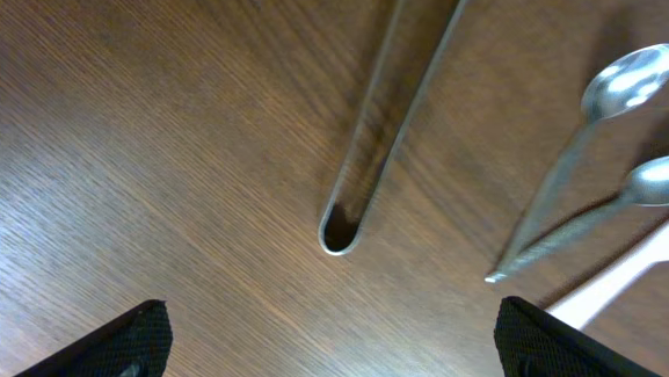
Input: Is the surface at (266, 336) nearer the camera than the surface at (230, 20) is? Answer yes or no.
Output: no
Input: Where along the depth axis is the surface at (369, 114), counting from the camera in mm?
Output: 204 mm
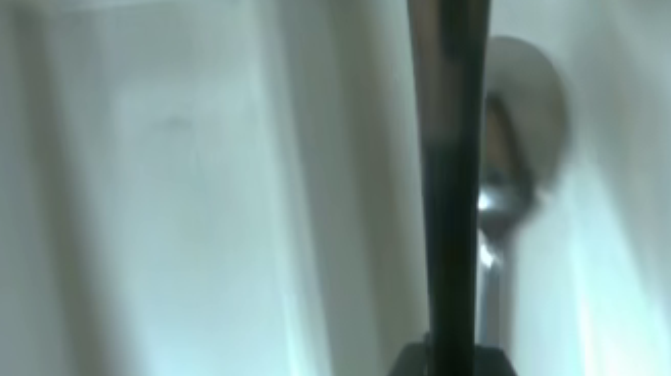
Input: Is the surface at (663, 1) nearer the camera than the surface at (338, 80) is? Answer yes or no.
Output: yes
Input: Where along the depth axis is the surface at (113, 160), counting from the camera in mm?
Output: 239 mm
